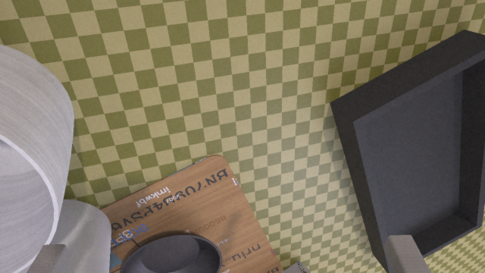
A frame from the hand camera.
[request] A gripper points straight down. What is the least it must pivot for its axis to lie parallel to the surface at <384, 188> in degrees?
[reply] 90
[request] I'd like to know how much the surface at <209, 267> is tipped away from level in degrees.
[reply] 50
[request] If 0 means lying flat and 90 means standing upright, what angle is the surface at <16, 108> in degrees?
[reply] 87
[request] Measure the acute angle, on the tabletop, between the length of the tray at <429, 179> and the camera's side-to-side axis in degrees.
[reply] 66
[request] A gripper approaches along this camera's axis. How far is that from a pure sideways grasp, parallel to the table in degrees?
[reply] 55
